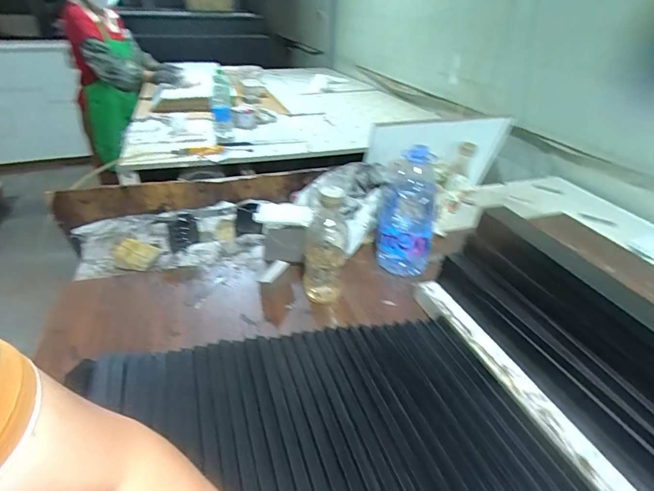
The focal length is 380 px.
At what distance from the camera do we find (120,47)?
6.770ft

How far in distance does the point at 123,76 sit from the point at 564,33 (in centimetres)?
176.9

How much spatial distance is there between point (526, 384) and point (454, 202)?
0.578 meters

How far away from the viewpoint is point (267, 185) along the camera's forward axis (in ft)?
3.183

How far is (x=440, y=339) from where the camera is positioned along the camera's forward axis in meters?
0.569

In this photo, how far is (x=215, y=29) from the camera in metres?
2.528

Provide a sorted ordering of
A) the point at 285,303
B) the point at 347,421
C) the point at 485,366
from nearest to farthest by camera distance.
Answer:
the point at 347,421 → the point at 485,366 → the point at 285,303

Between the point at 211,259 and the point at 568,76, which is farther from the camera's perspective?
the point at 568,76

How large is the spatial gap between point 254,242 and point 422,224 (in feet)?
1.206

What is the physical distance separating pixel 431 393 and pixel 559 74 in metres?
1.249

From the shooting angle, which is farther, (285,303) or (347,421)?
(285,303)

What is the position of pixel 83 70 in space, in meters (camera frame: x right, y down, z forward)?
(-1.303, -0.936, 2.051)

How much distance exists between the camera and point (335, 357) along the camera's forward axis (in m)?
0.536

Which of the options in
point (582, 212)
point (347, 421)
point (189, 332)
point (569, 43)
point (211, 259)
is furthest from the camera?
point (569, 43)

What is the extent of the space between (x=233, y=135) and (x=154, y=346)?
105.4 centimetres

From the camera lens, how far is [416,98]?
1773 mm

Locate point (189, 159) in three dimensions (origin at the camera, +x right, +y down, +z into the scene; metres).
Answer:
(-0.454, -0.284, 1.265)

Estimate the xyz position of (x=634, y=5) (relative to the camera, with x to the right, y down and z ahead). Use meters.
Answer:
(0.832, -0.648, 1.035)

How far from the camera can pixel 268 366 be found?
0.519 metres

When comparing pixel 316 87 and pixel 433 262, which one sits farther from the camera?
pixel 316 87

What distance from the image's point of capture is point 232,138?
144.1 cm

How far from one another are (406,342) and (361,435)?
0.158m

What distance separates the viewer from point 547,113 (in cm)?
132.0
